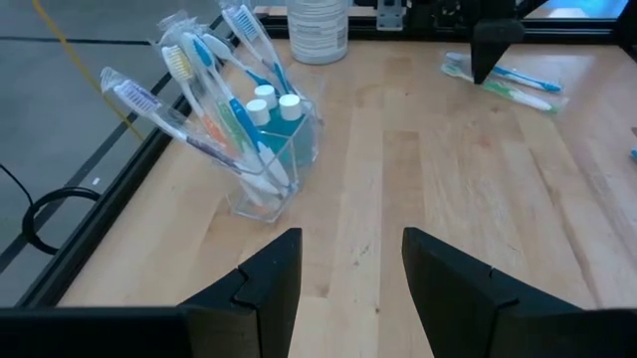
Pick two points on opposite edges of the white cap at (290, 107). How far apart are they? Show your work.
Physical size: about 2.6 cm
Edge pixels: (288, 95), (293, 119)
Apparent size = sqrt((293 - 288)^2 + (119 - 95)^2) = 25 px
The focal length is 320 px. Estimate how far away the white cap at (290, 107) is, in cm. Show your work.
Distance = focal length * physical size / apparent size = 320 * 2.6 / 25 = 33.3 cm
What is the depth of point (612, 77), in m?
0.512
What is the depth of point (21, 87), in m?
2.312
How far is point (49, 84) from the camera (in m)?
2.316
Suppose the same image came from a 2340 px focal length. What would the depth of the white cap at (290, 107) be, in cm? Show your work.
Distance = focal length * physical size / apparent size = 2340 * 2.6 / 25 = 243.4 cm
